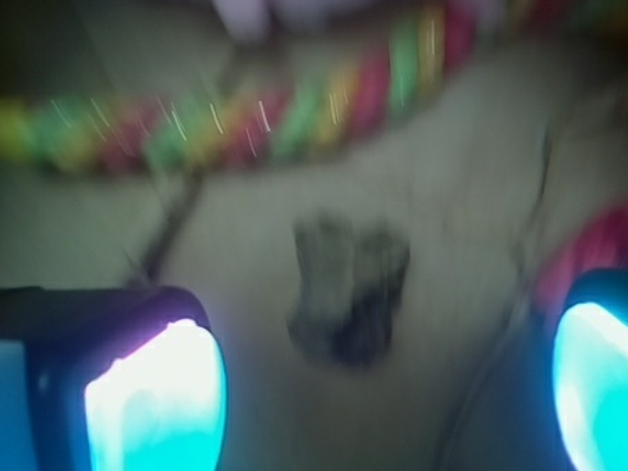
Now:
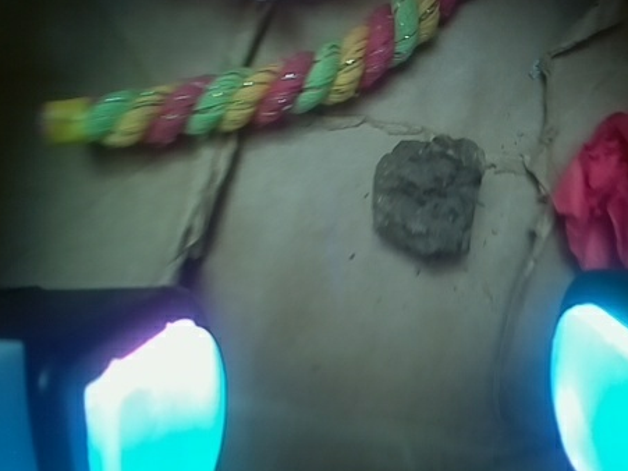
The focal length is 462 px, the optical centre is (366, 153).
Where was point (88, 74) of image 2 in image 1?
[49, 77]
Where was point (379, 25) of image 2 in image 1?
[373, 71]
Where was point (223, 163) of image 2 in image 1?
[182, 199]
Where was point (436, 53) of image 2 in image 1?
[433, 109]
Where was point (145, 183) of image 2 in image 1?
[95, 207]
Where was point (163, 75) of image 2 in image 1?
[130, 91]
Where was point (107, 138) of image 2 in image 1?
[54, 162]
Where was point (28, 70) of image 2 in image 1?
out of view
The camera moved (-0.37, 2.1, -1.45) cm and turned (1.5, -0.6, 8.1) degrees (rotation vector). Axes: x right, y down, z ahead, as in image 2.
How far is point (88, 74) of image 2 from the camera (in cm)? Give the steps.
Same point in image 1: (49, 77)
Lens distortion: too large to triangulate
Estimated depth ≈ 15.2 cm
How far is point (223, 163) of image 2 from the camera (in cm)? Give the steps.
Same point in image 1: (182, 199)
Lens distortion: small
Corrected for the turn = (182, 199) rotated by (-1.5, 0.6, -8.1) degrees = (196, 236)
Parallax in y = 236 − 163 = 73 px
Pixels from centre = 236 − 153 = 83 px
Depth = (focal length × move down − pixels from centre × move ahead) / parallax = (462 × 2.1 − 83 × (-1.45)) / 73 = (970.2 − (-120.35)) / 73 = 1090.55 / 73 = 14.9 cm
